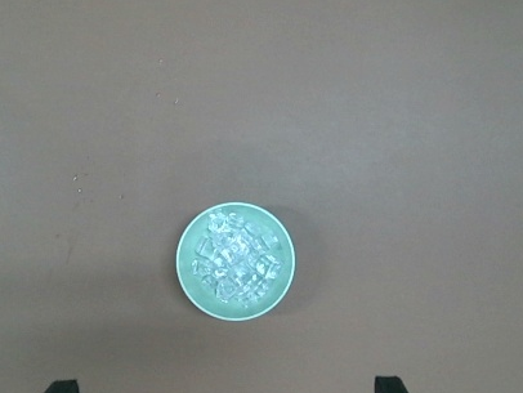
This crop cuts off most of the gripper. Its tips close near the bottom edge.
Would you say the green bowl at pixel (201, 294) is less than 20 cm from the gripper's fingertips? Yes or no?
no
